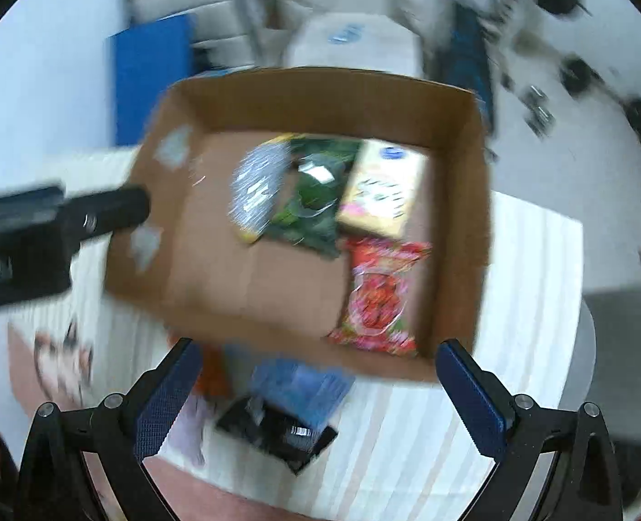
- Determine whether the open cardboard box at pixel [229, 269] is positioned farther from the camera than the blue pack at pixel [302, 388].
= yes
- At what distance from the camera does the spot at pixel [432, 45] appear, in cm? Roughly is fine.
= 79
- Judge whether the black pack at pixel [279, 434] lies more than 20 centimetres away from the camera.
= yes
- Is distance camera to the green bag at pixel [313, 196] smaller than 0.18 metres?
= no
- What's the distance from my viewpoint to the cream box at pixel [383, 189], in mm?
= 250
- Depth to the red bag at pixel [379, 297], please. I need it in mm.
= 260
